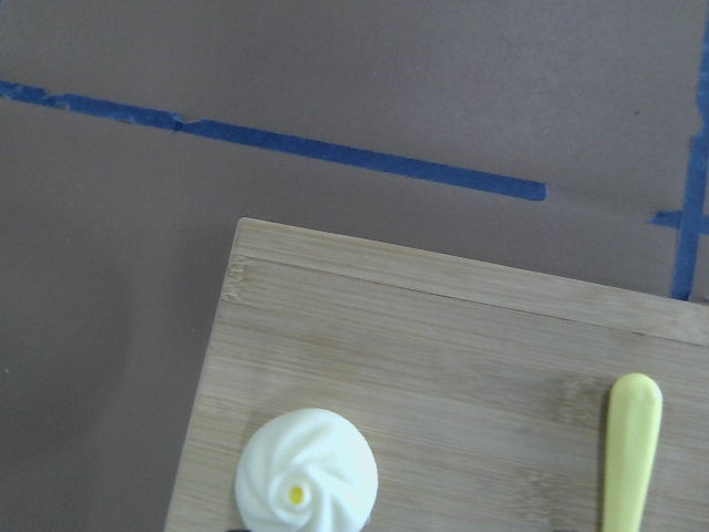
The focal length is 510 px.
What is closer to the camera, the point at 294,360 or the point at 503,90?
the point at 294,360

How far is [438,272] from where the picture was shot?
0.244m

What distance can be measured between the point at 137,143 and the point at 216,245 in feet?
0.237

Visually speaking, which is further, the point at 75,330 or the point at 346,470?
the point at 75,330

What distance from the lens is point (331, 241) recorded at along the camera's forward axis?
24.9cm

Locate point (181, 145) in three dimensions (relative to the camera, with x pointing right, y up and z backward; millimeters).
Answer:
(-94, 64, -274)

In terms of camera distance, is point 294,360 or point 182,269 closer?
point 294,360

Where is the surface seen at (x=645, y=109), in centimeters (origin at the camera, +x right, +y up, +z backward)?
(15.0, 8.1, -26.5)

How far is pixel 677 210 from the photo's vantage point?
0.257m

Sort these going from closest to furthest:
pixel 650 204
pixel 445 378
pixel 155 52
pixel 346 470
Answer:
pixel 346 470 → pixel 445 378 → pixel 650 204 → pixel 155 52

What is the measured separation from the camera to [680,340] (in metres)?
0.233

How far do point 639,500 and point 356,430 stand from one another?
0.409 ft

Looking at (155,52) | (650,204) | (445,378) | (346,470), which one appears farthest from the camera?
(155,52)

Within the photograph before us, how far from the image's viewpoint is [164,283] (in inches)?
10.38

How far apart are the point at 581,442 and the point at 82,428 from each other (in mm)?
238

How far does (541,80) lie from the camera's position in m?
0.270

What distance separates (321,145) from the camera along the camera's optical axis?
0.271m

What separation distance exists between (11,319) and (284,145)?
16.8 cm

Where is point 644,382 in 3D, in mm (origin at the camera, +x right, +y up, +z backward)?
(126, -52, -223)

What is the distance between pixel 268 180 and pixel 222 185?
25 mm

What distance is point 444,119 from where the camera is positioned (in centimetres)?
27.0

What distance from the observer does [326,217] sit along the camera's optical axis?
26.5 cm

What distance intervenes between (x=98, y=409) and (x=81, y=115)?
0.515ft
